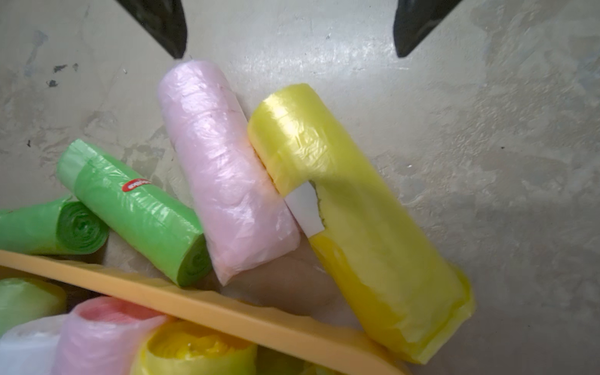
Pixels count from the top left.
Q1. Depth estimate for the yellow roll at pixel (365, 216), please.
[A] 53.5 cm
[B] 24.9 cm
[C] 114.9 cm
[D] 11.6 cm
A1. [D]

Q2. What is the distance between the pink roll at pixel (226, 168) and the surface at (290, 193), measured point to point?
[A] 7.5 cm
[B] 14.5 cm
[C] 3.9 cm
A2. [C]

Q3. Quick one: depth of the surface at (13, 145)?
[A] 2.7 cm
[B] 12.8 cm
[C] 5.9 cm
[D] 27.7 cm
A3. [D]

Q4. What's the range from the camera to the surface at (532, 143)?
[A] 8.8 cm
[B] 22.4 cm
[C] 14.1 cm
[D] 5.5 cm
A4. [C]

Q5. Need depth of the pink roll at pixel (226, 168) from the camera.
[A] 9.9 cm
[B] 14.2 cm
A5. [B]

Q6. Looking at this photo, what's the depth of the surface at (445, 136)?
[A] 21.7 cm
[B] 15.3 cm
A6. [B]

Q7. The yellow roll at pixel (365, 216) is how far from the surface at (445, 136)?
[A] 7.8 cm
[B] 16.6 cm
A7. [A]

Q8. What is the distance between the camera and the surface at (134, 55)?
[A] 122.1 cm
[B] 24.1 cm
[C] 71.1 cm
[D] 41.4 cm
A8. [B]

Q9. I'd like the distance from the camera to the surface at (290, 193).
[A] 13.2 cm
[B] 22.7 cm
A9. [A]

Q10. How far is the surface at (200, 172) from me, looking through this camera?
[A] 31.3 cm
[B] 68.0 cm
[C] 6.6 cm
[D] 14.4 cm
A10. [D]

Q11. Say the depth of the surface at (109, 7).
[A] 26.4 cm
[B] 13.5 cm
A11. [A]

